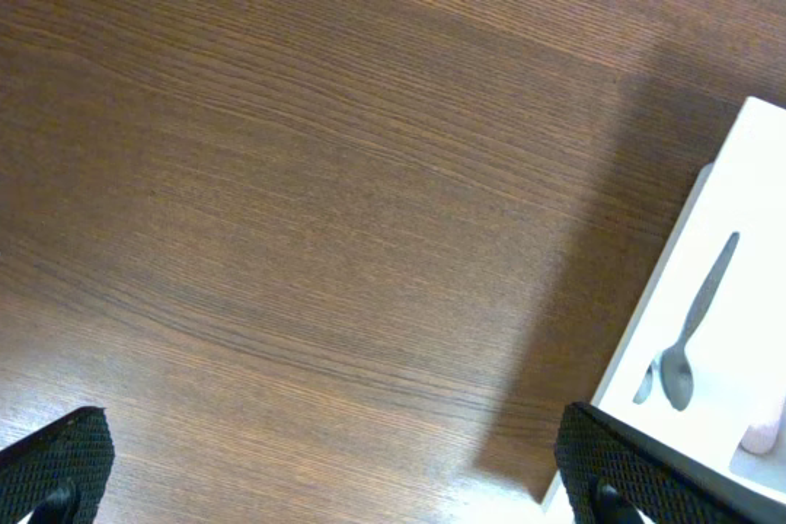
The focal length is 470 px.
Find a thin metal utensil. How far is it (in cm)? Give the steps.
Position in the image: (671, 366)
Endpoints: (665, 392), (739, 235)
Size in the image = √((739 − 665)² + (392 − 235)²) = 174 px
Actual size ≈ 12.3 cm
Distance from the camera = focal length × actual size ÷ size in the image = 470 × 12.3 ÷ 174 = 33.2 cm
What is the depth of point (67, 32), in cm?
31.8
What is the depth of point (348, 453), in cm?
35.9
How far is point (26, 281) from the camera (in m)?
0.34
